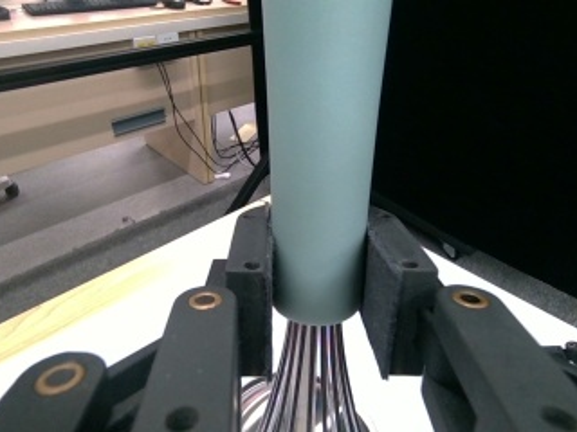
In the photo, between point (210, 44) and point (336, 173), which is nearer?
point (336, 173)

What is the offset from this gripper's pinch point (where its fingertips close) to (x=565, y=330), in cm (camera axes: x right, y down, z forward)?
(29.4, 11.6, 31.9)

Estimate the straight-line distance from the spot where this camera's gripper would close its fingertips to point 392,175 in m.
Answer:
0.909

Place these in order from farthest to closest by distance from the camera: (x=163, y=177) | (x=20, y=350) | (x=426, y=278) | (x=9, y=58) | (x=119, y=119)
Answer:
(x=163, y=177)
(x=119, y=119)
(x=9, y=58)
(x=20, y=350)
(x=426, y=278)

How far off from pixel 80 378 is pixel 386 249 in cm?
6.3

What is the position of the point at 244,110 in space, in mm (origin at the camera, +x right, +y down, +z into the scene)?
(-254, -601, 2224)

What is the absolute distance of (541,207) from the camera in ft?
2.498

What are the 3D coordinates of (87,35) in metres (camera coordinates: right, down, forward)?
(-0.598, -0.539, 1.133)

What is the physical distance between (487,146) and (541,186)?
121 mm

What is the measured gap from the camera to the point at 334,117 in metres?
0.079

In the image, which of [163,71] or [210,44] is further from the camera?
[163,71]

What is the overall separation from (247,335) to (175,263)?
18.17 inches

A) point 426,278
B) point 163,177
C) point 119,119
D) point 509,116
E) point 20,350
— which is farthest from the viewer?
point 163,177

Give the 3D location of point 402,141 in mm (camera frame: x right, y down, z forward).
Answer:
(265, -174, 921)

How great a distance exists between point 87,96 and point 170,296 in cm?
109.5

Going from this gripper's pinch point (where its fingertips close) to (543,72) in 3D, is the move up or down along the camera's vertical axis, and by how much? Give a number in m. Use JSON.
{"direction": "up", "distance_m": 0.249}

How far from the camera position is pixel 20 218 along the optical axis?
1545 mm

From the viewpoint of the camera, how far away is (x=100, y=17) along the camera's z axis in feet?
4.067

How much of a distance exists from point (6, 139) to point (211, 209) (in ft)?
2.494

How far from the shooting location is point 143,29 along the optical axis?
1.236 meters

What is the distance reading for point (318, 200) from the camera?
0.282 feet

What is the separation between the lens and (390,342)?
8.2cm

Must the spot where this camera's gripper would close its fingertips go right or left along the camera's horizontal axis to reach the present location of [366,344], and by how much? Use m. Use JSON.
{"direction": "right", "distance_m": 0.077}

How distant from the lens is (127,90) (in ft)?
4.448

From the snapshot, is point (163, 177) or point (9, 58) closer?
point (9, 58)

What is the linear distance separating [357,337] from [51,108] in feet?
4.093

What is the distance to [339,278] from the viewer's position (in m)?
0.094
